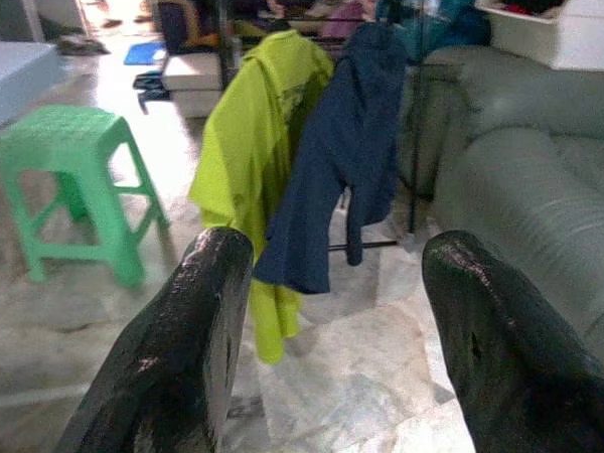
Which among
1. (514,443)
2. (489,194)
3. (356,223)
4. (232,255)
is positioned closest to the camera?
(514,443)

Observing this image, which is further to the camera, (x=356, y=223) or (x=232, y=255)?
(x=356, y=223)

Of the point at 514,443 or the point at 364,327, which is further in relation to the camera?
the point at 364,327

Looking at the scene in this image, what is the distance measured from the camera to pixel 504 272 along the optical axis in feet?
0.245

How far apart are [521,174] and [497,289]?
98.7 cm

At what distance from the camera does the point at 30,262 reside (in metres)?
1.170

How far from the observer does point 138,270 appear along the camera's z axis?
3.640 ft

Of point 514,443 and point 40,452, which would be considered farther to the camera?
point 40,452

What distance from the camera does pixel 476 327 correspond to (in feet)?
0.241

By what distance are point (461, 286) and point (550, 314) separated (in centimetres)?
1.8

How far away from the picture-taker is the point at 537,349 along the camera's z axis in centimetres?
6.0

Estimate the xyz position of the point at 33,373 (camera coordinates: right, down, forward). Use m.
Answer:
(-0.603, 0.332, 0.921)

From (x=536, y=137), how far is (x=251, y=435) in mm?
964

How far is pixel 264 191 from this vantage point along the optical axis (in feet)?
2.122

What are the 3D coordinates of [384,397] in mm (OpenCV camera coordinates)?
(192, 399, 941)

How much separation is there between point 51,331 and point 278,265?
0.713 metres

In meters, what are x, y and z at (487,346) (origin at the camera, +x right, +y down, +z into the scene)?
(0.032, 0.021, 0.070)

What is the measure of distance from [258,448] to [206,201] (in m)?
0.583

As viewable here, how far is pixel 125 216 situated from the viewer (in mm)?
1042

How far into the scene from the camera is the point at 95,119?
3.317ft

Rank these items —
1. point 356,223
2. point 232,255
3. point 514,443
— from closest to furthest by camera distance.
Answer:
point 514,443, point 232,255, point 356,223

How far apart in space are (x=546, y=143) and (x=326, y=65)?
25.07 inches

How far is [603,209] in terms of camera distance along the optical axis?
2.712 feet
